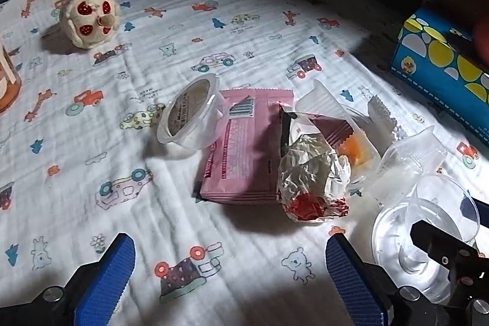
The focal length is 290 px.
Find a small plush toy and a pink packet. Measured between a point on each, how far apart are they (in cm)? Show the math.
Small plush toy: at (88, 16), depth ≈ 28.9 cm
Pink packet: at (242, 163), depth ≈ 21.7 cm
Offset across the image ≈ 25.7 cm
Depth offset = 28.9 − 21.7 = 7.2 cm
Total distance = √(offset across the image² + depth offset²) = √(25.7² + 7.2²) = 26.7 cm
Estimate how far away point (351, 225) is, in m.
0.211
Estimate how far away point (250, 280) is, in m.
0.186
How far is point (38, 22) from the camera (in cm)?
38.1
